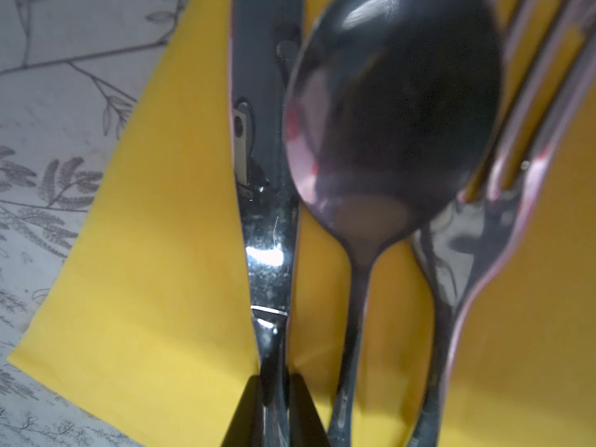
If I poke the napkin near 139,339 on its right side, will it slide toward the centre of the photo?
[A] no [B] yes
A

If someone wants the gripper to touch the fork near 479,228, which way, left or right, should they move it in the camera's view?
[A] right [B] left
A

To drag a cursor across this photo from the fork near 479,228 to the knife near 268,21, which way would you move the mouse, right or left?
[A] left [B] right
A

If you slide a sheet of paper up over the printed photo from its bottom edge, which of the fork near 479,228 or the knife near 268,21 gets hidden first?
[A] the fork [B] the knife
A

